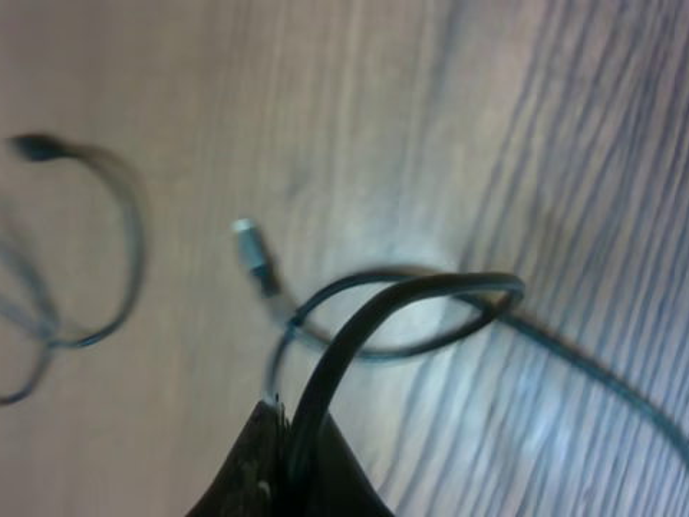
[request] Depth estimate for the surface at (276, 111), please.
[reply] About 22.2cm.
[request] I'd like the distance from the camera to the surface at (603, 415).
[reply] About 18.7cm.
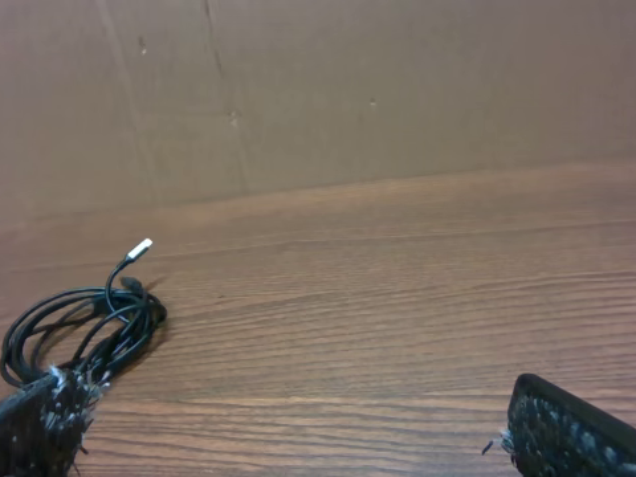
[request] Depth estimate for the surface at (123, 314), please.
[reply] About 40.6cm.
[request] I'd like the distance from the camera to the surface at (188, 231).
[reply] About 57.0cm.
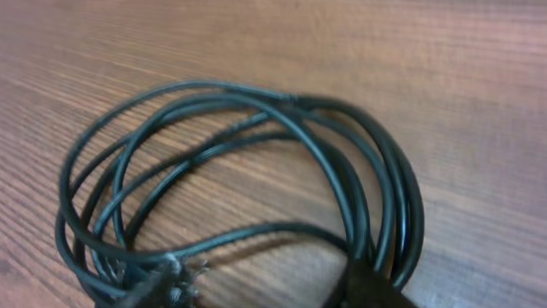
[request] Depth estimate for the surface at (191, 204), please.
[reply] About 16.1cm.
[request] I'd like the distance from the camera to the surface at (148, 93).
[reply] About 21.0cm.
